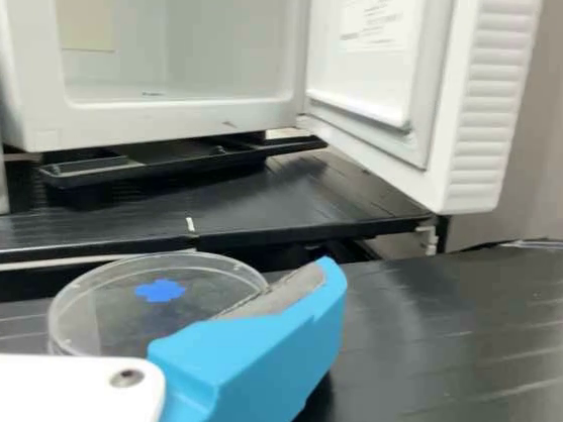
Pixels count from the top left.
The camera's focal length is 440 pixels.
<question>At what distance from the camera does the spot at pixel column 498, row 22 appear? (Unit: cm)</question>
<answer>21.5</answer>
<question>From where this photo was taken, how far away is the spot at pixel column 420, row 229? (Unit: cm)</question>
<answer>34.5</answer>
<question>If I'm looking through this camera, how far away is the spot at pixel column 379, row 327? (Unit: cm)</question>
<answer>19.5</answer>
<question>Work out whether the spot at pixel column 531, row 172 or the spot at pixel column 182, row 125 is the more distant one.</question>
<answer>spot at pixel column 182, row 125</answer>
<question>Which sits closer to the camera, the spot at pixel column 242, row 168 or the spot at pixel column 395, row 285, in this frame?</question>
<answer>spot at pixel column 395, row 285</answer>
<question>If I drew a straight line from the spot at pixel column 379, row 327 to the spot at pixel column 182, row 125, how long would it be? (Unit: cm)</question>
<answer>30.4</answer>
